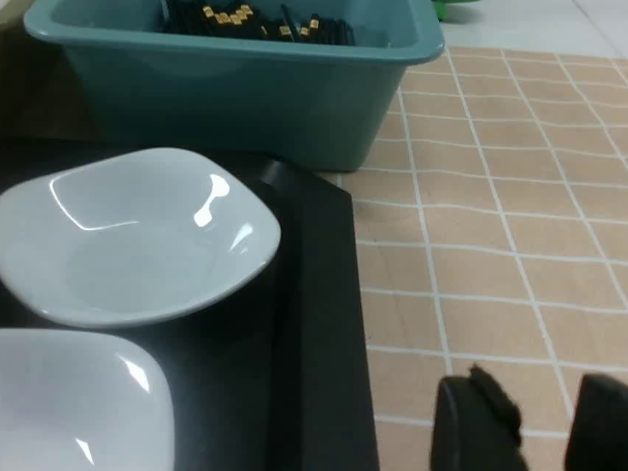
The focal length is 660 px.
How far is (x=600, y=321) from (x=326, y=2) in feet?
1.28

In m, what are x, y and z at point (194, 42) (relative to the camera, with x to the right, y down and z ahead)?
(-0.062, -0.100, 0.345)

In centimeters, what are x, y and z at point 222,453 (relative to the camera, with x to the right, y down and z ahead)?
(-3.5, 8.4, 25.3)

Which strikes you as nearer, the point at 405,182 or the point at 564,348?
the point at 564,348

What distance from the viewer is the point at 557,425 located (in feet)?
0.91

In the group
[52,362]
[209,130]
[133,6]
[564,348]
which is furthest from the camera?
[133,6]

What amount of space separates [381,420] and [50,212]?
19.1cm

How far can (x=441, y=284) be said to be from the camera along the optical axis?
34.0cm

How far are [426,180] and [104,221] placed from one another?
195mm

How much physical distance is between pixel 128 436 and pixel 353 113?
0.22 meters

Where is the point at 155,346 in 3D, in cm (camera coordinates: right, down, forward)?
(-7.1, 4.9, 29.3)

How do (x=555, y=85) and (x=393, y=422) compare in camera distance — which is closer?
(x=393, y=422)

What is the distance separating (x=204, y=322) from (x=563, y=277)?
0.611 feet

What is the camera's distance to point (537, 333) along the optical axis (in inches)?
12.48

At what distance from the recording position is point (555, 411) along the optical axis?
282 millimetres

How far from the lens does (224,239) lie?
0.33 meters

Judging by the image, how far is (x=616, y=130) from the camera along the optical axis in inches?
18.92

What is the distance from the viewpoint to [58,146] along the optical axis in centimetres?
39.7

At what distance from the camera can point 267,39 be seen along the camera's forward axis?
544 mm

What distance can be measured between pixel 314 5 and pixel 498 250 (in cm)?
33.5

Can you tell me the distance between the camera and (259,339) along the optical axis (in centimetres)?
30.0

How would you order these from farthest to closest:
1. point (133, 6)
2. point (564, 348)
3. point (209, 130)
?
point (133, 6), point (209, 130), point (564, 348)

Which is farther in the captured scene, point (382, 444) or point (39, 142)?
point (39, 142)
